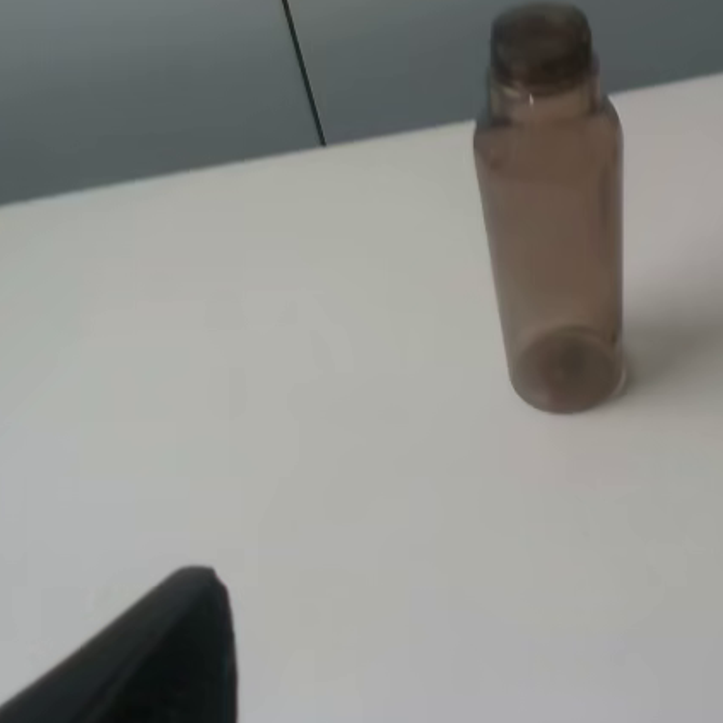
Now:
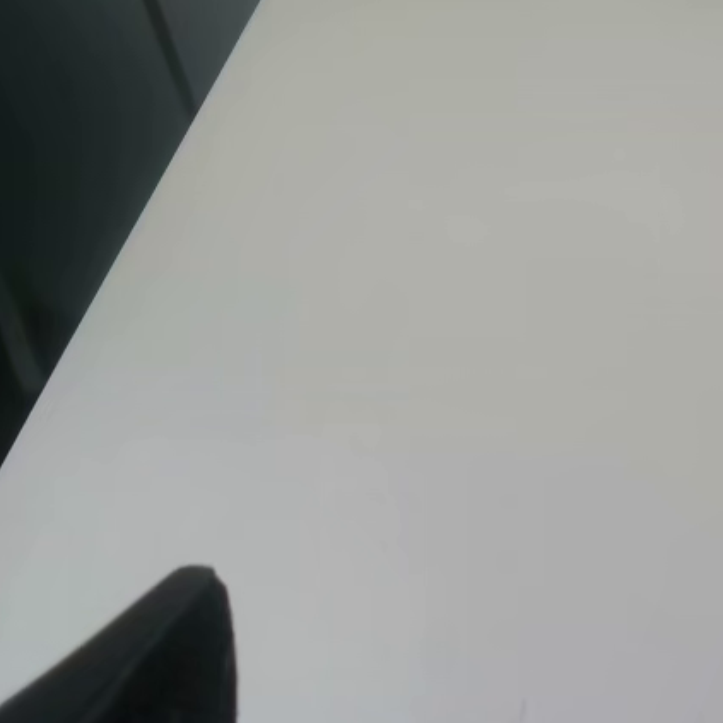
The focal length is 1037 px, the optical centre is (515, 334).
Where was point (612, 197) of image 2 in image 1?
[340, 341]
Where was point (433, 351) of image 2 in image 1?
[221, 527]
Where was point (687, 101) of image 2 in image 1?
[379, 240]
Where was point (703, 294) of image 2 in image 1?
[441, 399]
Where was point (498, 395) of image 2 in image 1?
[292, 545]
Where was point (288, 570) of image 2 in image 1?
out of view
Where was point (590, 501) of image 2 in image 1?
[400, 607]
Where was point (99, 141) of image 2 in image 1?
out of view
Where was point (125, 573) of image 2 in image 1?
out of view
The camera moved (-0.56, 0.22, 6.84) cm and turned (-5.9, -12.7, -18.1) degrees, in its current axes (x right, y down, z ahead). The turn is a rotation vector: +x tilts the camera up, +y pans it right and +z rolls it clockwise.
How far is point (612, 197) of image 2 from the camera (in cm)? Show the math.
Same point in image 1: (340, 341)
Lens distortion: small
With the camera's turn undone = (340, 341) rotated by (5.9, 12.7, 18.1) degrees = (591, 217)
Disparity in x = 591 - 612 = -21 px
Pixels from centre = 591 - 515 = 76 px
Depth = (focal length * move right - pixels from centre * move ahead) / disparity = (1037 * (-0.56) - 76 * 6.84) / (-21) = (-580.72 - 519.84) / (-21) = -1100.56 / (-21) = 52.4 cm
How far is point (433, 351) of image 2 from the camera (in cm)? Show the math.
Same point in image 1: (221, 527)
Lens distortion: small
With the camera's turn undone = (221, 527) rotated by (5.9, 12.7, 18.1) degrees = (430, 354)
Disparity in x = 430 - 433 = -3 px, too small to triangulate
Depth by eye ≈ 46.2 cm
